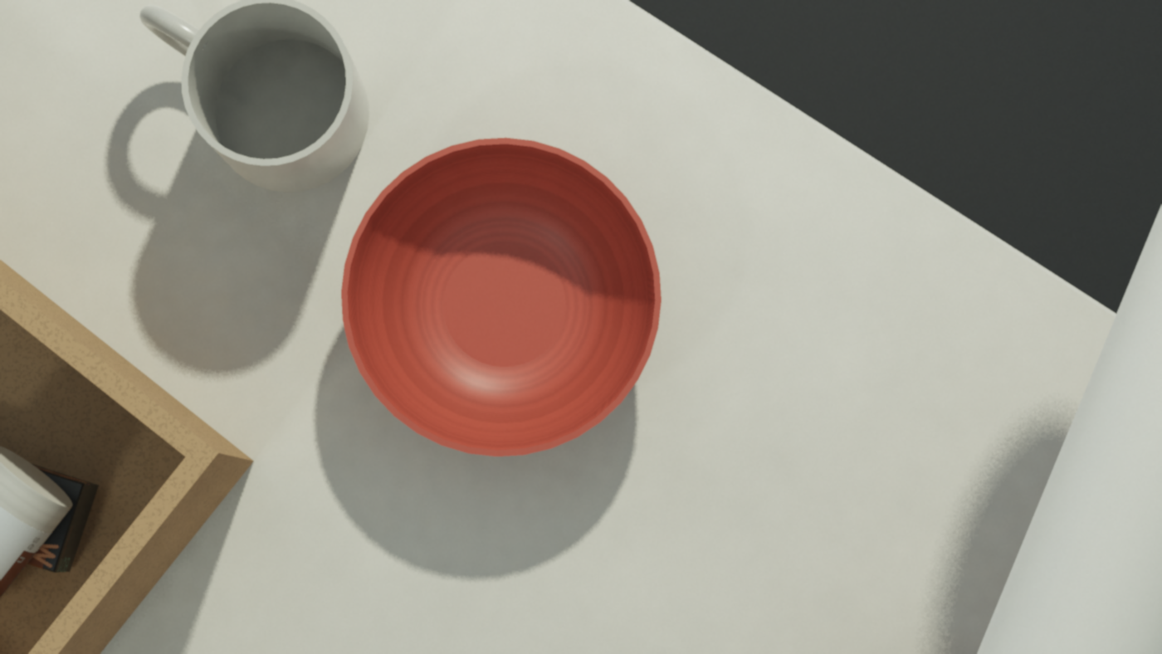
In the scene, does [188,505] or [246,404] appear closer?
[188,505]

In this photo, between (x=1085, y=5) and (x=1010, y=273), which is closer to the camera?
(x=1010, y=273)

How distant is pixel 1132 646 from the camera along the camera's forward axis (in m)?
0.531

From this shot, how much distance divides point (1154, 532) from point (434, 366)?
28.00 inches

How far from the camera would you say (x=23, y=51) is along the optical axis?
124.4cm

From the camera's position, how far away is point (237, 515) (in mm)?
1225

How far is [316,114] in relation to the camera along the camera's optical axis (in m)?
1.237

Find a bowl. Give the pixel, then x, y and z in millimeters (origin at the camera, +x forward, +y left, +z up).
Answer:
(500,296), at (1230, 39, 15)

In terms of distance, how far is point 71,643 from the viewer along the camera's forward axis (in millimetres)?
1116

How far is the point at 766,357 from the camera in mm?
1231

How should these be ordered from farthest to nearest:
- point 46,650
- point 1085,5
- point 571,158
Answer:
point 1085,5, point 571,158, point 46,650

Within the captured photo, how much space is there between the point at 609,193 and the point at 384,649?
24.6 cm

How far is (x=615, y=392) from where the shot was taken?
46.69 inches

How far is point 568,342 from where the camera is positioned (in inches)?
48.31

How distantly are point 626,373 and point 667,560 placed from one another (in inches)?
3.90

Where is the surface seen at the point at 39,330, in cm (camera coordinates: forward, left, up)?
(111.2, 23.8, -0.2)

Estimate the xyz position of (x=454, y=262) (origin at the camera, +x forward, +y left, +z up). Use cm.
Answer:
(123.1, 6.2, 3.1)

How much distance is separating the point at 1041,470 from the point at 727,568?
160mm
